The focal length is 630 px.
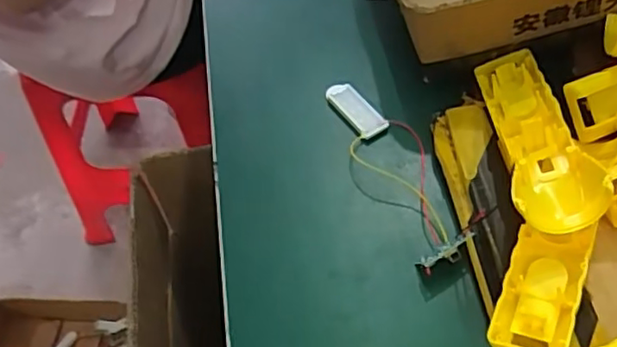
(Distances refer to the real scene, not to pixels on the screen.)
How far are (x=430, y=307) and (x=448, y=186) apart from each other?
8.9 cm

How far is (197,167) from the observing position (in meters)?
0.706

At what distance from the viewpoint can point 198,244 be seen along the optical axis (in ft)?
2.524

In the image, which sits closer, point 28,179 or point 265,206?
point 265,206

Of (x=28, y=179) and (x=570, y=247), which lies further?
(x=28, y=179)

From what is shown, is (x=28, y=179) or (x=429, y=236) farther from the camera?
(x=28, y=179)

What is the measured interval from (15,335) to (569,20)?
1092 mm

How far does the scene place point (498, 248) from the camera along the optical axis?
0.381 meters

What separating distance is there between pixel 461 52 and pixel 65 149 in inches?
34.49

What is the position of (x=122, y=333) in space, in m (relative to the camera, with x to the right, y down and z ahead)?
(-0.334, 0.291, 1.157)

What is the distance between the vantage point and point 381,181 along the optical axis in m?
0.427

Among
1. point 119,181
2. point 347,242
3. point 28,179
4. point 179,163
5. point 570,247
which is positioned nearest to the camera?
point 570,247

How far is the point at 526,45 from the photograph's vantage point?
17.44 inches

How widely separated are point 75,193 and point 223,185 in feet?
2.806

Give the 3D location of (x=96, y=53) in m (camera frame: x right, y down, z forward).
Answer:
(-0.258, -0.147, 0.795)

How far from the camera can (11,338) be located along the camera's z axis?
1.157 meters

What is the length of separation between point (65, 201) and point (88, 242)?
109 millimetres

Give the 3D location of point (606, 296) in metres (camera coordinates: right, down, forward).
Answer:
(0.177, 0.073, 0.358)

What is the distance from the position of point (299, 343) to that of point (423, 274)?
87 millimetres

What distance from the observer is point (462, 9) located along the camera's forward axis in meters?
0.407

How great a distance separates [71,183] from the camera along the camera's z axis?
1204mm

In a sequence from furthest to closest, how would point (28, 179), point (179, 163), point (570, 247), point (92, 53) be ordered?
1. point (28, 179)
2. point (92, 53)
3. point (179, 163)
4. point (570, 247)

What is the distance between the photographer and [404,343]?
1.210 ft
